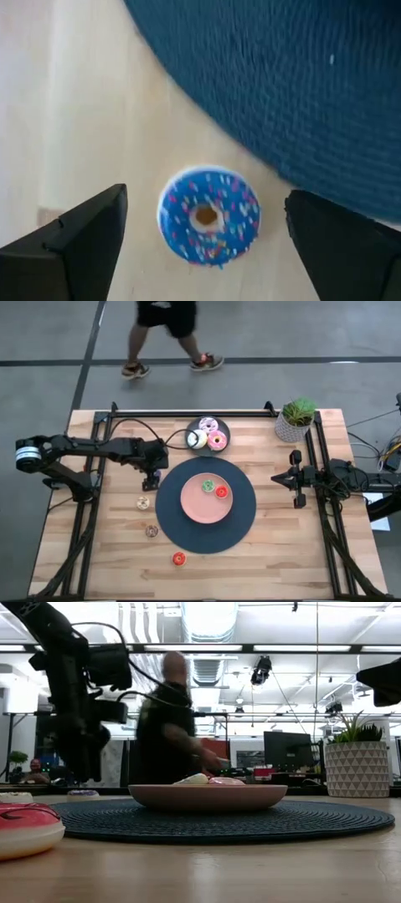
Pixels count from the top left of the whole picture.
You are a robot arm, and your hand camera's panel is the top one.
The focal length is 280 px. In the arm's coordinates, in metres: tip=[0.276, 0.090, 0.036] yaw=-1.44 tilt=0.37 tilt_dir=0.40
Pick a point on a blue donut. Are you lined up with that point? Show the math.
Blue donut: at (209, 217)
Spot straight below the gripper: (210, 193)
Gap right in the picture: about -0.001 m
Gap up in the picture: about -0.013 m
Picture right, in the arm's axes = (cos(yaw), sin(yaw)) = (cos(-1.44), sin(-1.44)) = (0.130, -0.991)
Picture up, in the arm's axes = (-sin(yaw), cos(yaw)) = (0.991, 0.130)
Move = gap right * picture right + gap up * picture up = -0.001 * (0.130, -0.991) + (-0.013) * (0.991, 0.130) = (-0.013, -0.001) m
Goal = tip + move = (0.276, 0.090) + (-0.013, -0.001) = (0.263, 0.089) m
Distance to move = sqrt((-0.013)^2 + (-0.001)^2) = 0.013 m
Lined up (within 0.02 m)? 0.013 < 0.02, so yes
